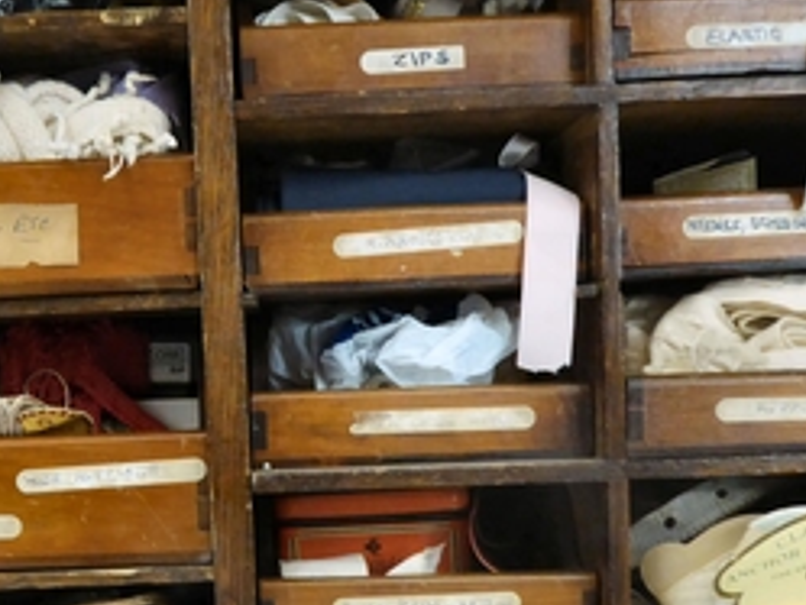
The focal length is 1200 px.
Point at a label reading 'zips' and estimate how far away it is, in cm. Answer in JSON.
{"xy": [412, 59], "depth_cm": 72.8}
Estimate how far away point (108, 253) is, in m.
0.732
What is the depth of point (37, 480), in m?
0.738
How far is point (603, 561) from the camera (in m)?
0.747
